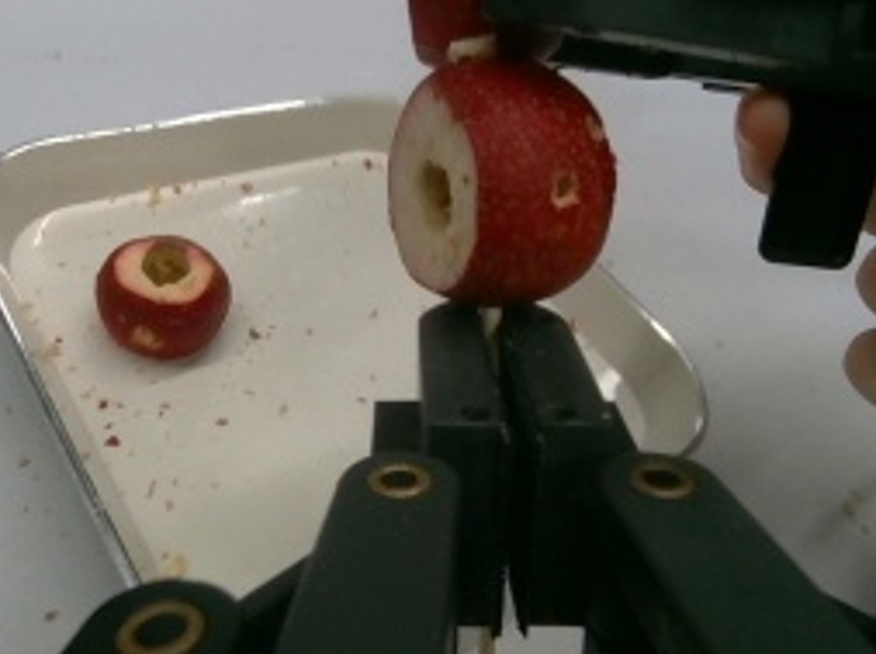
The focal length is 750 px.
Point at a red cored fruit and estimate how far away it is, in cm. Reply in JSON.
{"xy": [503, 167], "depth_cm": 7.3}
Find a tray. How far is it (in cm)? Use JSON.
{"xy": [212, 444], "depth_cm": 16.4}
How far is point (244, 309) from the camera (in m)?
0.192
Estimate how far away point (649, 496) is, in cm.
6.6
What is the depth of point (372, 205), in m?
0.235
